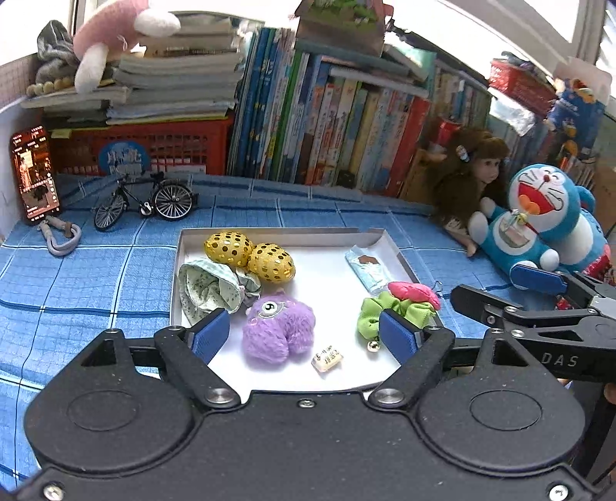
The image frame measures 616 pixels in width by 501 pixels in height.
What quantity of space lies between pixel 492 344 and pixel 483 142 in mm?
514

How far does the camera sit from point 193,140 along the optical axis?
420 millimetres

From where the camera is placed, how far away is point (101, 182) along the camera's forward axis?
40.2cm

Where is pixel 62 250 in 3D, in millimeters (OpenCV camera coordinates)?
(-336, 11, 290)

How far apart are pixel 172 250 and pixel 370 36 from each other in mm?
490

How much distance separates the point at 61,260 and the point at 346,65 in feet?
1.785

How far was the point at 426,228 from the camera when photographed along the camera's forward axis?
53.1 cm

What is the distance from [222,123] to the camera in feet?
1.332

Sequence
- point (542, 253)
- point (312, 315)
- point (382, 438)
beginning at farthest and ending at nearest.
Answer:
point (542, 253) > point (312, 315) > point (382, 438)

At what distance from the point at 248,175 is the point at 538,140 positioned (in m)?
0.772

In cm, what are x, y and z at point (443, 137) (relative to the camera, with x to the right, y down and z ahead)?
(28.4, -21.8, 51.7)

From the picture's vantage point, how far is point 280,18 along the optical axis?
1.242 feet

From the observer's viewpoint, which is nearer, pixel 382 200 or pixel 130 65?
pixel 130 65

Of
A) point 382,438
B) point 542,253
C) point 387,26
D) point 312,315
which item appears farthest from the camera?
point 387,26

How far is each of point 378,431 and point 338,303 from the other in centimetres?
30.2

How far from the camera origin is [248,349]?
25.9 cm

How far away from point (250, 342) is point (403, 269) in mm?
237

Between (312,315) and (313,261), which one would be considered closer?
(312,315)

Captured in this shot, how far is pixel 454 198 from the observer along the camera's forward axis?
51.4 cm

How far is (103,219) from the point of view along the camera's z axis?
0.361 meters

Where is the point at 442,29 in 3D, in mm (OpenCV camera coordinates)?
(350, -545, 522)

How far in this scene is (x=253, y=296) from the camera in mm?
302

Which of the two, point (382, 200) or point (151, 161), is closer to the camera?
point (151, 161)
